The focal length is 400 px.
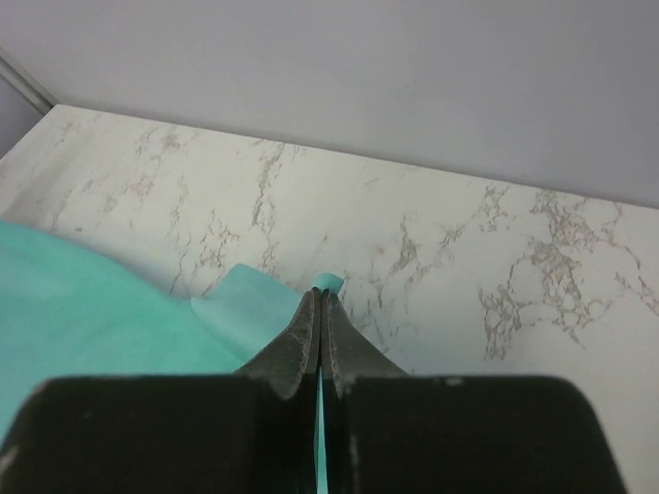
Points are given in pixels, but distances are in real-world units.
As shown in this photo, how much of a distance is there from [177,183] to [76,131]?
0.27 meters

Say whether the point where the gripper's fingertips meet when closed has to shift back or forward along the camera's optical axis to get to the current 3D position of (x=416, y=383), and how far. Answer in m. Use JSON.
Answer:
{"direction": "back", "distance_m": 0.115}

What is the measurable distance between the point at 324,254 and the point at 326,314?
0.686 ft

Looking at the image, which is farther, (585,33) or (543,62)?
(543,62)

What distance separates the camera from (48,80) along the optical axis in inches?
24.14

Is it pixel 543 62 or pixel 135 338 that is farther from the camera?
pixel 135 338

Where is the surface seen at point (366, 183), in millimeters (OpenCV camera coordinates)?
(34, -57, 357)

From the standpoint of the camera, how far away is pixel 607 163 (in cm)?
25.7

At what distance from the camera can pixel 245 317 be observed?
11.83 inches

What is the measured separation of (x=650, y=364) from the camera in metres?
0.22

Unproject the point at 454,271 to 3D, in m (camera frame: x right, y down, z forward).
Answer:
(0.091, 0.017, 0.288)

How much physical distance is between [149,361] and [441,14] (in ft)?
1.05

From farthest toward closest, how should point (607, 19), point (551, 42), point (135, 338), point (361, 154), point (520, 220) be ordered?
point (361, 154) → point (135, 338) → point (520, 220) → point (551, 42) → point (607, 19)

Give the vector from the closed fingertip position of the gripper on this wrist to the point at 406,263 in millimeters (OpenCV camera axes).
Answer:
(61, -9, 154)

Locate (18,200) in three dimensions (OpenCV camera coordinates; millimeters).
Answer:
(-413, -64, 531)

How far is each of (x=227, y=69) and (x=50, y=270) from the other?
27.0cm

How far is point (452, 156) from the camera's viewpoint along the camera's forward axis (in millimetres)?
324

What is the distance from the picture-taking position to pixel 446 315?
0.897ft

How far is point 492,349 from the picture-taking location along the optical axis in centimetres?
25.3

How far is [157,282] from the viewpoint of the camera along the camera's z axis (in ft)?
1.22

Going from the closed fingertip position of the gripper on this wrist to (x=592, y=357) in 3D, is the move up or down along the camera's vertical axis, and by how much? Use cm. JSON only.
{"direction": "down", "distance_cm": 4.4}

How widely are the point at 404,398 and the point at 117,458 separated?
0.075 ft

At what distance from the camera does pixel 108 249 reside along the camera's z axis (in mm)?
419

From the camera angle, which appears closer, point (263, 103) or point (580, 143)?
point (580, 143)

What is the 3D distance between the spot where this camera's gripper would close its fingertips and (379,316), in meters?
0.15

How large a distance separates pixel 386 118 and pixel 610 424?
9.84 inches

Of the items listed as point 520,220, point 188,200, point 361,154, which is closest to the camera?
point 520,220
